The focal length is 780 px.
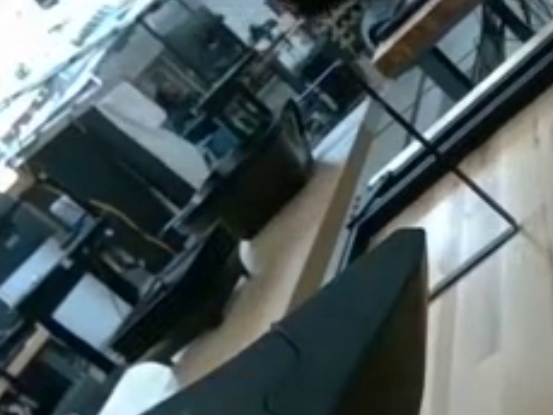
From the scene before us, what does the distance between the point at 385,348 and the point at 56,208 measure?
16.967 ft

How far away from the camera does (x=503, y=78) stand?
2.674 feet

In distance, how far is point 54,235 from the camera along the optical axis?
500.4 centimetres

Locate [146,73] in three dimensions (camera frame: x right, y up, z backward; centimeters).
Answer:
(-79.8, 86.9, -532.0)

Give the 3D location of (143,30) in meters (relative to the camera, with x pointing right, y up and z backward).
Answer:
(-0.809, 1.136, -5.250)

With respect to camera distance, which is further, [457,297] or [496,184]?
[496,184]

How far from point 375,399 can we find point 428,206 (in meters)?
0.73

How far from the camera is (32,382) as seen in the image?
4.18 metres

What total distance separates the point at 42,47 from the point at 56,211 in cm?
103.0

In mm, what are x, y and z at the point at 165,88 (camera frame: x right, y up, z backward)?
(-681, 782, -5344)

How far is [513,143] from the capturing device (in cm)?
71.8

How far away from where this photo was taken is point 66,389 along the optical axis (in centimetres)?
426.6

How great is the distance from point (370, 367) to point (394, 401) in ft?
0.05

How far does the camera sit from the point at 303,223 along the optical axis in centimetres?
45.6

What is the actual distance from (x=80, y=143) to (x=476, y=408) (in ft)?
16.68

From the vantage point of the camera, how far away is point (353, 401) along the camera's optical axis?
66 mm

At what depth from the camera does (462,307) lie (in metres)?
0.57

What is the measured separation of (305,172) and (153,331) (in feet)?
0.49

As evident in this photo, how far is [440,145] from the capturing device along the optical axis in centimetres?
84.7
